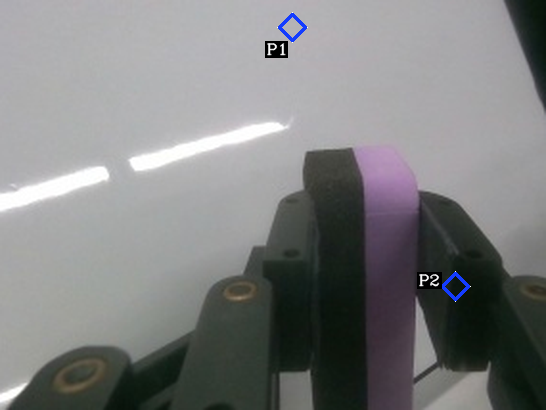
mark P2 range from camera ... 7.3 cm
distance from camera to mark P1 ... 24.2 cm
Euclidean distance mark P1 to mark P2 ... 20.7 cm
